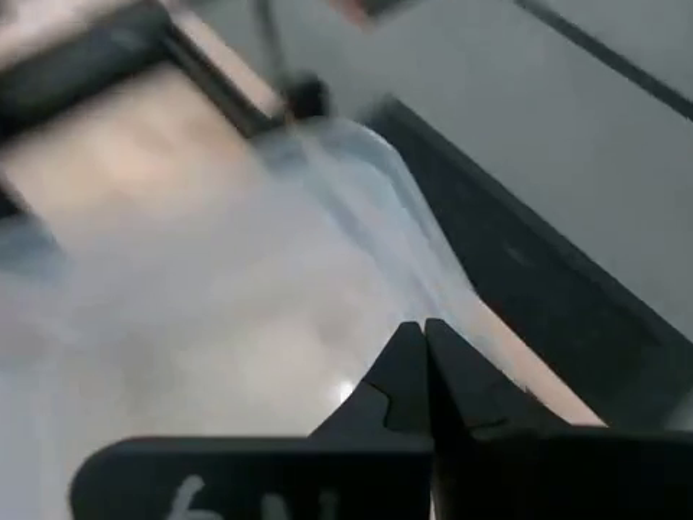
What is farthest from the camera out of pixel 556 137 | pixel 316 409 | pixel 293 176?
pixel 556 137

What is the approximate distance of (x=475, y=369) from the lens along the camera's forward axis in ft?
0.254

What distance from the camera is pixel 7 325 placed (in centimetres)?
32.8

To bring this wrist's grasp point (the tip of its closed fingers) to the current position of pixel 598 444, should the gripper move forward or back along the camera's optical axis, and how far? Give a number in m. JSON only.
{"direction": "back", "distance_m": 0.075}

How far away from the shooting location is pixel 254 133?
399mm

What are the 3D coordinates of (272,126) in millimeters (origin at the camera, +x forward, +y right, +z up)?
(400, -63, 113)

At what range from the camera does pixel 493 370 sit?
0.077 m

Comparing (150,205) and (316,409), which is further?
(150,205)

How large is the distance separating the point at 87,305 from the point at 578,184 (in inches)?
40.86

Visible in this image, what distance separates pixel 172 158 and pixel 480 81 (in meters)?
1.020

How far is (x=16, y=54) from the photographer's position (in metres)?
0.453

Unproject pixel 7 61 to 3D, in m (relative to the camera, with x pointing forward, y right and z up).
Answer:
(0.444, -0.314, 0.184)

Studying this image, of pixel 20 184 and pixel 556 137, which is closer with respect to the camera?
pixel 20 184

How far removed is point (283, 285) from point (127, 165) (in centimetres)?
19.9

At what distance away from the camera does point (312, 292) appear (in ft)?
0.965

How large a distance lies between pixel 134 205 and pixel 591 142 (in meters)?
1.087

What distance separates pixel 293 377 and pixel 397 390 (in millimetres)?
207

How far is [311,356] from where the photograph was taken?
0.273 metres

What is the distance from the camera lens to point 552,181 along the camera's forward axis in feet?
3.470

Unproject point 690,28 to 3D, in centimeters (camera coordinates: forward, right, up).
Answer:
(128.7, 98.6, 66.3)

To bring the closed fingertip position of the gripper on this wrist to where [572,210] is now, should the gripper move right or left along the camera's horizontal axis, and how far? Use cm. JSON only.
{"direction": "right", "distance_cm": 49.0}

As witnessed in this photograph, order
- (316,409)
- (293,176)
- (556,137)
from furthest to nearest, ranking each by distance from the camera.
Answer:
(556,137) → (293,176) → (316,409)

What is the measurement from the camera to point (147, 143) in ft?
1.340

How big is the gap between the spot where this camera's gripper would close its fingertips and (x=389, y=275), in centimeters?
19.5

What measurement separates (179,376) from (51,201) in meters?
0.207

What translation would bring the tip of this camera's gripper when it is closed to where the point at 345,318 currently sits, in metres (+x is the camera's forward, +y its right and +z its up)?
(0.175, -0.015, -0.016)
